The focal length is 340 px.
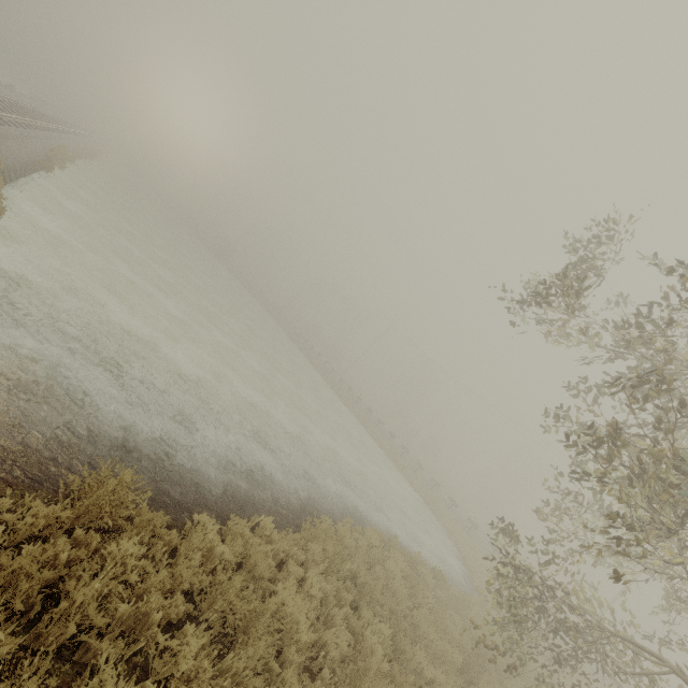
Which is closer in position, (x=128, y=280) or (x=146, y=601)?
(x=146, y=601)

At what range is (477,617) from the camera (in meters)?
12.1

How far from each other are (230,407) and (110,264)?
9310 mm

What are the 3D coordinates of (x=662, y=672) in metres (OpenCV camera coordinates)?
(6.13, 6.31, 6.61)

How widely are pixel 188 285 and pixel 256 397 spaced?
45.8 ft

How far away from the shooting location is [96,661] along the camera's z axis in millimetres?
3455

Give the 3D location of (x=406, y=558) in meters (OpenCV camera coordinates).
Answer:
(2.04, 6.96, 11.17)

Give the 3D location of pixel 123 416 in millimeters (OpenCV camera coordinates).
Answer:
(-4488, 1474, 6988)

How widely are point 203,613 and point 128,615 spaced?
3.82 feet

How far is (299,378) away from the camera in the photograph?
2775 centimetres

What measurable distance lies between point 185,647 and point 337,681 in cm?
294

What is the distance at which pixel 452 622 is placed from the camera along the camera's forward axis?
32.1ft

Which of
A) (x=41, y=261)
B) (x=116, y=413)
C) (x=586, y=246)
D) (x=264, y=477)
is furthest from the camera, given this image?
(x=41, y=261)

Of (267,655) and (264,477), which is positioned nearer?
(267,655)

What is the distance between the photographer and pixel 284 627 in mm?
5301

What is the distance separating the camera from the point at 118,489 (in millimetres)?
4434

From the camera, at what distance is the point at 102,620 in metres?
3.38

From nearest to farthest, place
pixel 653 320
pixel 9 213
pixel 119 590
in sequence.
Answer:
pixel 119 590
pixel 653 320
pixel 9 213

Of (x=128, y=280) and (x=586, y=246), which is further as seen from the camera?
(x=128, y=280)
